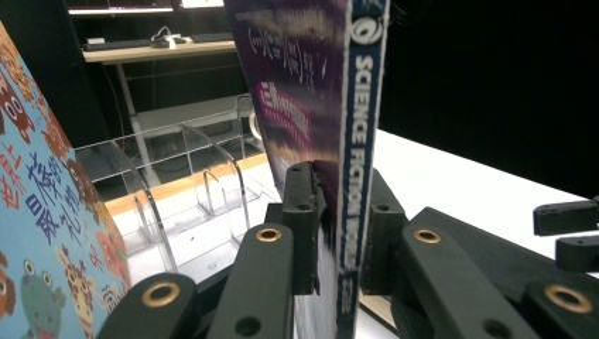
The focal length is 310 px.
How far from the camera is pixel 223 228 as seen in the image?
38.7cm

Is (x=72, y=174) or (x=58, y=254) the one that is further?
(x=72, y=174)

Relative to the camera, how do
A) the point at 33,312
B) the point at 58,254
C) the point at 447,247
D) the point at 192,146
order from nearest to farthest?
the point at 447,247, the point at 33,312, the point at 58,254, the point at 192,146

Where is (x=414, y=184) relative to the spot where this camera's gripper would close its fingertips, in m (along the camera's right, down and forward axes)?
(0.165, 0.014, 0.355)

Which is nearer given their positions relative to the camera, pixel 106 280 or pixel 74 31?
pixel 106 280

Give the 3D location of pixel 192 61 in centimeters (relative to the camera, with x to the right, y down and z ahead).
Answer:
(-63.3, -64.1, 180.2)

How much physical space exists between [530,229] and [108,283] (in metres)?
0.451

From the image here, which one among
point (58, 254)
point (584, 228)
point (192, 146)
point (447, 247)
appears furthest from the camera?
point (192, 146)

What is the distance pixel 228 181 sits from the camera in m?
0.318

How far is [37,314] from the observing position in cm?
12.7

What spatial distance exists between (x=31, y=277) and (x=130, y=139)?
0.766ft

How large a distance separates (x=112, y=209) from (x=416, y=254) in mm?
467

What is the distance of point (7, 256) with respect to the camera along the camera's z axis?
4.85 inches

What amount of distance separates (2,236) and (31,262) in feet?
0.067

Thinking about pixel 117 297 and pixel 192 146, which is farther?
pixel 192 146

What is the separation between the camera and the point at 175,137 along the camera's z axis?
0.369 m

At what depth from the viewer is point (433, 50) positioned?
52.60 inches

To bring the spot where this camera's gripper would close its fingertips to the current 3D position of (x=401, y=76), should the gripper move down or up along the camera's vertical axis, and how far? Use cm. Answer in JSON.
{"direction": "up", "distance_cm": 46.6}

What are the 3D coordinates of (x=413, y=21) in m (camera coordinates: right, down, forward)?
(0.513, -0.673, 1.385)

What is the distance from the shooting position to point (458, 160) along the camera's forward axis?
21.05 inches

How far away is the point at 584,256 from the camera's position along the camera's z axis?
0.193m

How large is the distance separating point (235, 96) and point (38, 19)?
3.394ft

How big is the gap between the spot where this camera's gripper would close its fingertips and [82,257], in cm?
18.8

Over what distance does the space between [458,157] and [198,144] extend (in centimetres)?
43.8

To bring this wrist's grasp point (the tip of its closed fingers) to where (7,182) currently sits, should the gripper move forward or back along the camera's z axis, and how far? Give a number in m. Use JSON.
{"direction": "forward", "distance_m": 0.034}

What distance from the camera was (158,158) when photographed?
1.195ft

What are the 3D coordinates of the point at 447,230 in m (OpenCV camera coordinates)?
(0.153, 0.063, 0.318)
